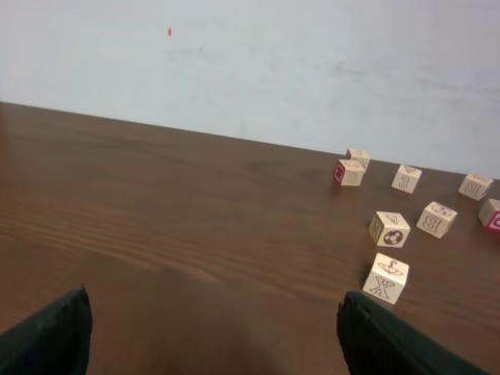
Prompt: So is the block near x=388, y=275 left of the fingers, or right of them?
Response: right

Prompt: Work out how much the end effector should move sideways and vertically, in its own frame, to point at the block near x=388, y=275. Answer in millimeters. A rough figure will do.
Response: right by 157mm / down by 134mm

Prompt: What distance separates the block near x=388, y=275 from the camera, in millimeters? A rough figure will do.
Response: 307mm

